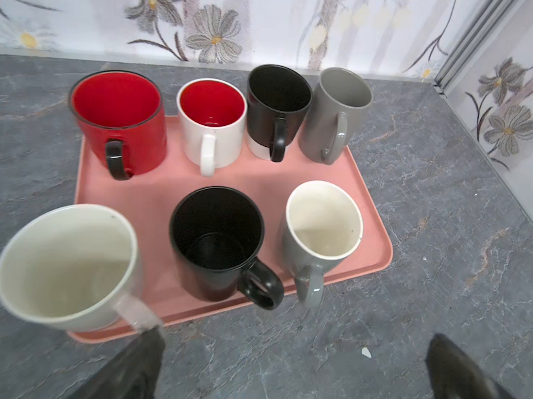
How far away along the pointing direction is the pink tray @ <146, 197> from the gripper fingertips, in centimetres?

23.8cm

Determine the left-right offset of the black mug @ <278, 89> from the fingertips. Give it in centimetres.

Left: 1.8cm

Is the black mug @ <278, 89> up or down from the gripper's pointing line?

Up

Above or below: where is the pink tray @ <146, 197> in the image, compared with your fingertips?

Above

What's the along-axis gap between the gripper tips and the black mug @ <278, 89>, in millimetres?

351mm

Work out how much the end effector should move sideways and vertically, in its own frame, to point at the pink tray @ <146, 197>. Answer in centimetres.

Left: 18.1cm / down: 7.1cm

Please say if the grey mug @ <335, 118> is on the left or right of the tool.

Right

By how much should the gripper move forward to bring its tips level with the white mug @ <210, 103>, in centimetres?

32.4cm

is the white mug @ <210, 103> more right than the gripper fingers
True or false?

False

